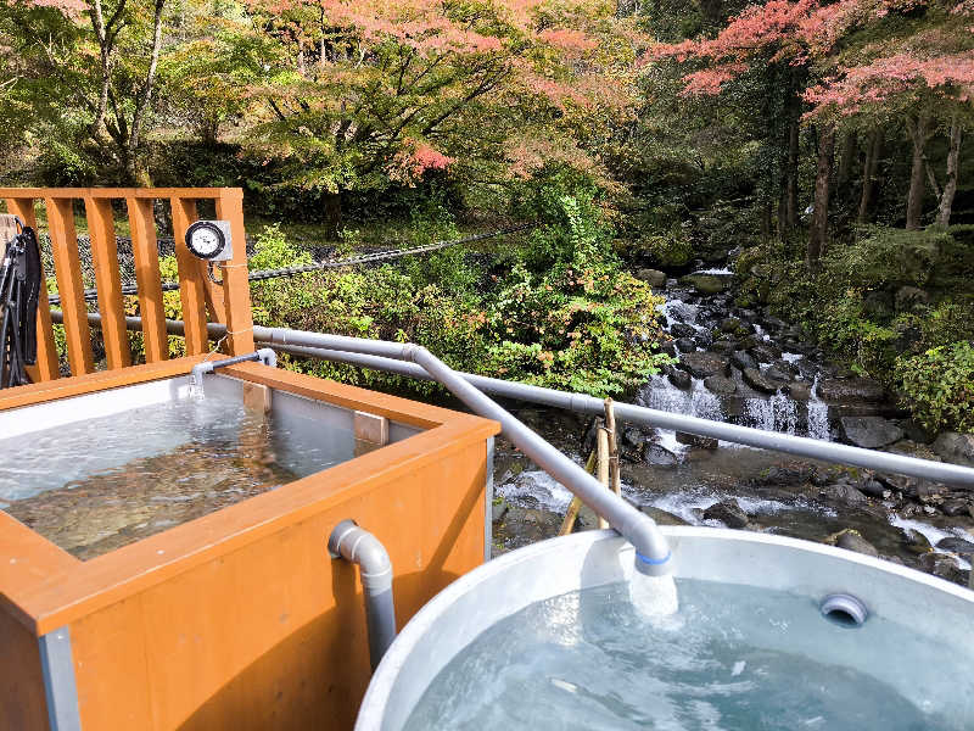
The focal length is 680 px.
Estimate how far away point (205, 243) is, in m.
3.289
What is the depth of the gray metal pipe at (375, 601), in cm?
165.9
